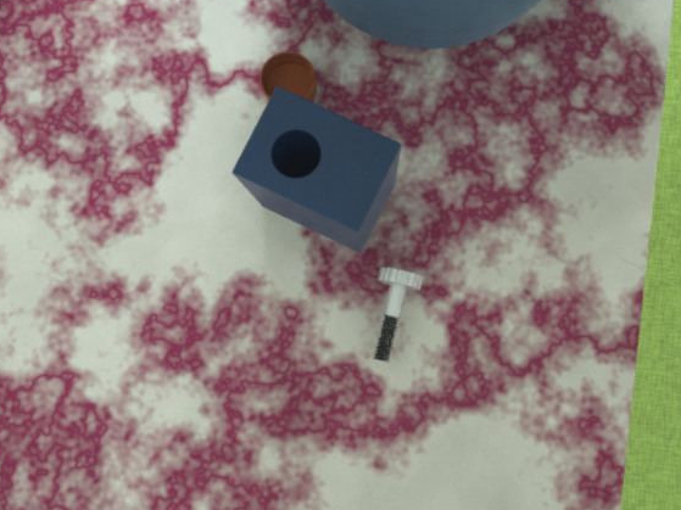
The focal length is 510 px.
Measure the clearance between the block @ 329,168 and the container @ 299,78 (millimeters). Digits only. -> 15
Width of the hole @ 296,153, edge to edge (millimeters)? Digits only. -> 23
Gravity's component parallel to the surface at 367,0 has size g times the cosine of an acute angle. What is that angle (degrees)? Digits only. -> 16
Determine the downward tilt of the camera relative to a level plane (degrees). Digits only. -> 81
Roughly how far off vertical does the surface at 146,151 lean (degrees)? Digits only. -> 90
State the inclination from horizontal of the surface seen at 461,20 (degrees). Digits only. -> 74
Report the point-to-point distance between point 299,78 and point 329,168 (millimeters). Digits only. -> 101
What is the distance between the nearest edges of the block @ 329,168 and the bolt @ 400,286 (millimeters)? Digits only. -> 15
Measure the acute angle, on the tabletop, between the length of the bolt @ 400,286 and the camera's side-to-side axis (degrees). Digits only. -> 76
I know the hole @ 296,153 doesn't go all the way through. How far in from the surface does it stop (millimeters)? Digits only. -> 44
